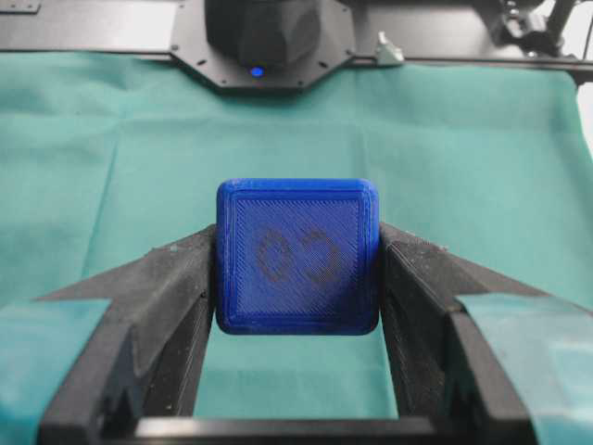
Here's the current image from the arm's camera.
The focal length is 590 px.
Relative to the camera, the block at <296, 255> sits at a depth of 15.1 centimeters.
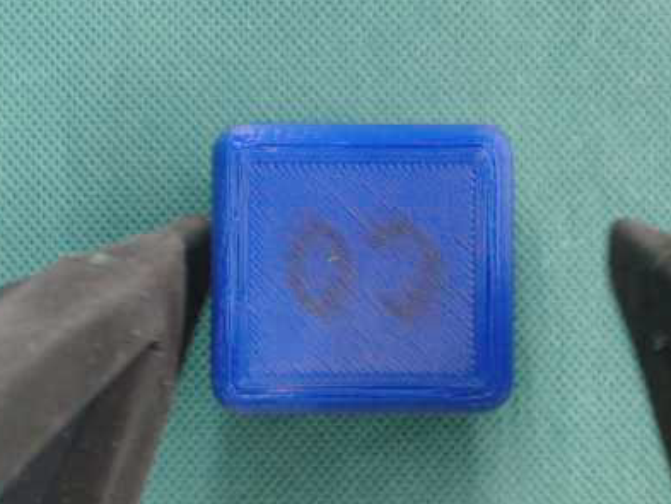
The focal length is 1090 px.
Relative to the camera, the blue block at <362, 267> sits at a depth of 14.0 centimeters.
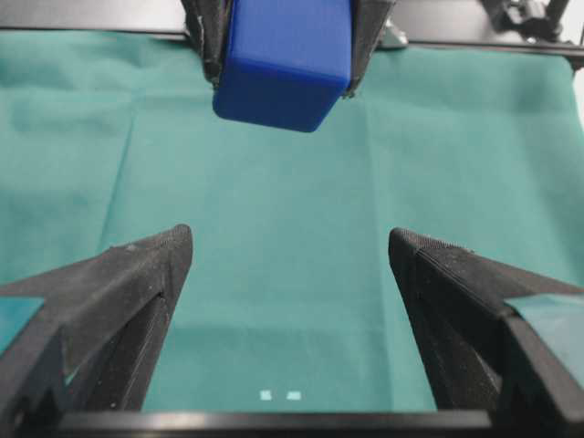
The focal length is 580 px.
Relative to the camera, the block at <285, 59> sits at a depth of 15.8 centimeters.
